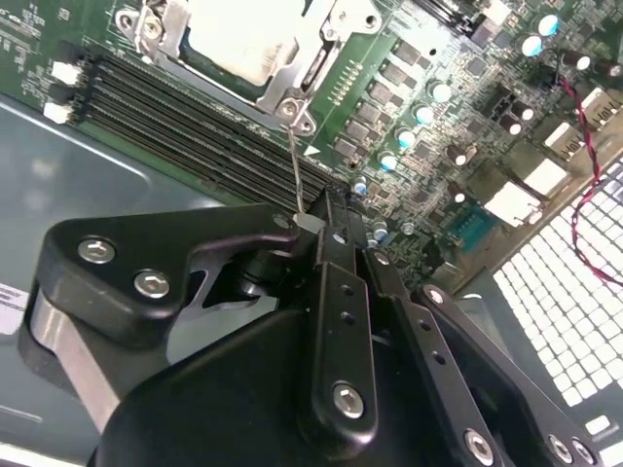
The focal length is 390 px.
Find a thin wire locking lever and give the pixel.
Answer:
(295,165)

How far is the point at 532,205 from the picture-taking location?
18.4 cm

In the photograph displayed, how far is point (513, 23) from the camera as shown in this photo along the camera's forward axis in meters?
0.168

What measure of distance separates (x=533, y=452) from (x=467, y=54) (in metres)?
0.163

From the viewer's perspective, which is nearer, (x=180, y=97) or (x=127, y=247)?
(x=127, y=247)

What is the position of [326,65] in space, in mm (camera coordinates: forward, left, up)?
(176, -8, 76)

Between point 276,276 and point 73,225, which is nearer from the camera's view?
point 73,225

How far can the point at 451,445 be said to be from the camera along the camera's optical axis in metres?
0.062

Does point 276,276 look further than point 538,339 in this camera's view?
No

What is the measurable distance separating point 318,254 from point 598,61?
168 mm

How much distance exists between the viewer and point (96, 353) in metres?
0.065

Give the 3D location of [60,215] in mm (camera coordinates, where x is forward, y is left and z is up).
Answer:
(217, 141, 9)

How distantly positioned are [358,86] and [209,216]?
120 millimetres

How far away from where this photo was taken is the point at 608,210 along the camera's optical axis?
0.516 feet

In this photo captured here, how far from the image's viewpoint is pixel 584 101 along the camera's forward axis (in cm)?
17.2

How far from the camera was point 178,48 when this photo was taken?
17.2 cm

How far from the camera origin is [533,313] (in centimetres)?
16.7
